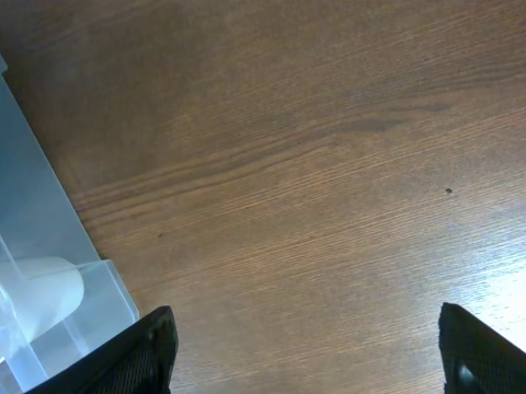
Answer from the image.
Operator: Align with the container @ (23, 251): left or right?
Robot: left
Operator: Estimate the camera's range to the container. Report lengths in metres.
Robot: 0.346
